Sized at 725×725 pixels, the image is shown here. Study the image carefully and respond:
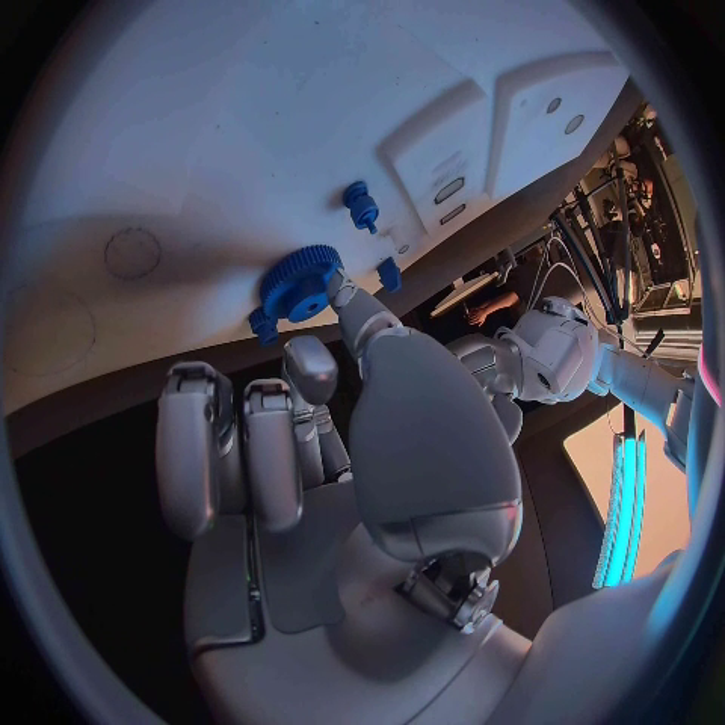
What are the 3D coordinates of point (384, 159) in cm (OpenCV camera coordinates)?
(1.3, -7.5, 7.6)

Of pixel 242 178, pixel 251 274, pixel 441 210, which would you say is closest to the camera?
pixel 242 178

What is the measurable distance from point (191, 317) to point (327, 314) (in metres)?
0.16

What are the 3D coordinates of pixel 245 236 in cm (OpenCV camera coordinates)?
(-5.0, -4.6, 7.7)

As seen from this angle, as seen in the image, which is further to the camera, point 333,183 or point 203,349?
point 203,349

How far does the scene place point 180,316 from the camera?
89 mm

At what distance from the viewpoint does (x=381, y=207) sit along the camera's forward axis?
11.0cm

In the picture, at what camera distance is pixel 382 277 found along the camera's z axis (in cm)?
18.9

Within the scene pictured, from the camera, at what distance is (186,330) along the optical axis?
0.338 feet

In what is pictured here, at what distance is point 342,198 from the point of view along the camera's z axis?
8.9 cm

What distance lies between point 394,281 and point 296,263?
10.7 cm

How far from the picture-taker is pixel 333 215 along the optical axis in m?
0.10

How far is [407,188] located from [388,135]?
0.100 feet

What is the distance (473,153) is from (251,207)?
0.389ft

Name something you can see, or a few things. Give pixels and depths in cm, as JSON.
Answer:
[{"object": "blue gear", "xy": [301, 281], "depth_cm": 11.9}]

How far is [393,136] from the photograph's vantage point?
0.07 m

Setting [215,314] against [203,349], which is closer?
[215,314]

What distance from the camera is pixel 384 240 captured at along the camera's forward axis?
151 millimetres
